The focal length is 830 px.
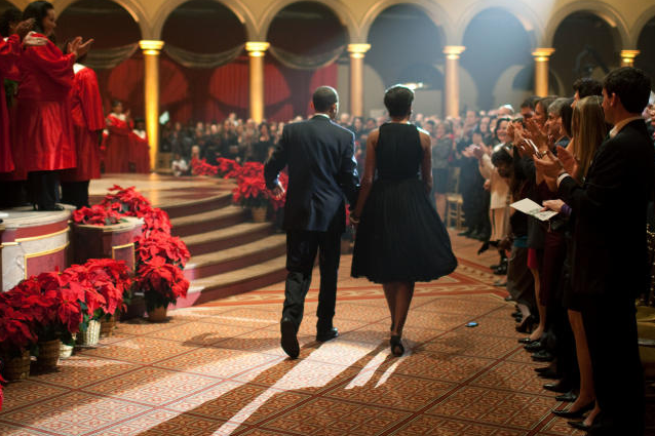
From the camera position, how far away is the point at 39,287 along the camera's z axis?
16.6ft

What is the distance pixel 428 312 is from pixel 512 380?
2.07 m

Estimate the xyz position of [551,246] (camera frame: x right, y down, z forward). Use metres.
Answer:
(1.28, 0.16, 4.79)

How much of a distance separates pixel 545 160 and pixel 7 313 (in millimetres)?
3014

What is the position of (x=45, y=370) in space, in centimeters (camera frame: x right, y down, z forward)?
(-176, 96, 518)

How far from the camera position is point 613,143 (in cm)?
357

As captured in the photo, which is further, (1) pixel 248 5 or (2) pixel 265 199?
(1) pixel 248 5

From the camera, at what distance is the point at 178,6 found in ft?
65.3

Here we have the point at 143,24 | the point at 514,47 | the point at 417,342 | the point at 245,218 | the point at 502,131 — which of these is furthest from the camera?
the point at 514,47

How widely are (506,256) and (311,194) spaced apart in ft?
13.7

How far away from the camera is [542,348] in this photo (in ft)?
18.2

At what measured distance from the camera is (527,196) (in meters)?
5.53

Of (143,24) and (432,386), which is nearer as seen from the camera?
(432,386)

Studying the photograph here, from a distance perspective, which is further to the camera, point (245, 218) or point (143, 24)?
point (143, 24)

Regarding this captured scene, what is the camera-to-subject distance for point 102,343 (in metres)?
5.96

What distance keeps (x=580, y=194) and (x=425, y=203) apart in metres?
1.92

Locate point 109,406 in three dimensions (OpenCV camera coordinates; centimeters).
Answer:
(-119, 103, 455)

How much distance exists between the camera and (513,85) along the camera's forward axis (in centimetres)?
2383

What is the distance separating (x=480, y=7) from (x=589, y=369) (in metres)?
17.2

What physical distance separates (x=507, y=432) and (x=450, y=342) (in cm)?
187

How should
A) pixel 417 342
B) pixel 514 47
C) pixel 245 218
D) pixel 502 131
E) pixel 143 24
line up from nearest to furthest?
1. pixel 417 342
2. pixel 502 131
3. pixel 245 218
4. pixel 143 24
5. pixel 514 47

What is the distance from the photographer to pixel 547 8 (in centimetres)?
2044

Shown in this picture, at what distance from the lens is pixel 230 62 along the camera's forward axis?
22154 mm
